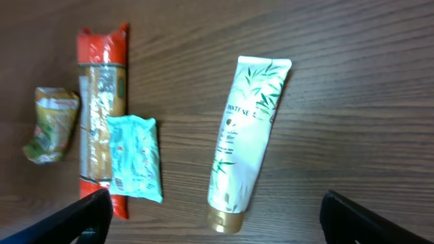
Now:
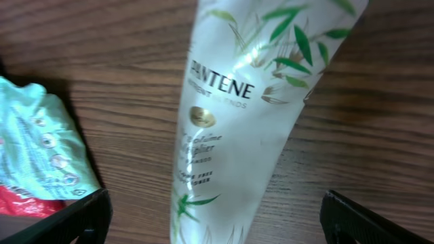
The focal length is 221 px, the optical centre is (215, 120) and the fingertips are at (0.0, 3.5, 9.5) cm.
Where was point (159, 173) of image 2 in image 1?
[200, 173]
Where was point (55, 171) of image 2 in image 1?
[143, 168]
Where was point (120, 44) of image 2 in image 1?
[193, 103]
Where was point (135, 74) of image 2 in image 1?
[197, 117]
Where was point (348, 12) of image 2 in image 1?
[275, 89]
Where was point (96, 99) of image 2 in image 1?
[174, 130]
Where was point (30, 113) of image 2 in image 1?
[142, 134]
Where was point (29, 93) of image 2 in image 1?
[147, 122]
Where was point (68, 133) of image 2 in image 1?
[154, 148]
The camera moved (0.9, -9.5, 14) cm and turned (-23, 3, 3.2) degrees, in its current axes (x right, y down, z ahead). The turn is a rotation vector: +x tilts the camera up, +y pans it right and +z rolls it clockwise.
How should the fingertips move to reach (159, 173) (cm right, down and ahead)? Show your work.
Same point in image 1: (200, 173)
Lens distortion: small
Corrected for the turn = (200, 173) rotated by (23, -3, -3.2) degrees = (189, 84)
Disparity in y = 84 - 173 = -89 px
Pixels from centre = 84 - 120 = -36 px
Depth = (focal length * move down - pixels from centre * move ahead) / disparity = (221 * (-9.5) - (-36) * 14) / (-89) = (-2099.5 - (-504)) / (-89) = -1595.5 / (-89) = 17.9 cm
Right of the camera = (x - centre x) * depth / focal length = (159 - 215) * 17.9 / 221 = -4.5 cm
Down from the camera = (y - centre y) * depth / focal length = (173 - 120) * 17.9 / 221 = 4.3 cm
From the fingertips = (right, down, depth) - fingertips = (-4.5, 4.3, 17.9) - (0.0, 3.5, 9.5) = (-4.5, 0.8, 8.4) cm
Would the fingertips close on that exact spot? no
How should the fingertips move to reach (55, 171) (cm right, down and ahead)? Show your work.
Same point in image 1: (143, 168)
Lens distortion: small
Corrected for the turn = (143, 168) rotated by (23, -3, -3.2) degrees = (131, 82)
Disparity in y = 82 - 171 = -89 px
Pixels from centre = 82 - 120 = -38 px
Depth = (focal length * move down - pixels from centre * move ahead) / disparity = (221 * (-9.5) - (-38) * 14) / (-89) = (-2099.5 - (-532)) / (-89) = -1567.5 / (-89) = 17.6 cm
Right of the camera: about -12.9 cm
Down from the camera: about 4.1 cm
From the fingertips = (right, down, depth) - fingertips = (-12.9, 4.1, 17.6) - (0.0, 3.5, 9.5) = (-12.9, 0.6, 8.1) cm
Would the fingertips close on that exact spot? no
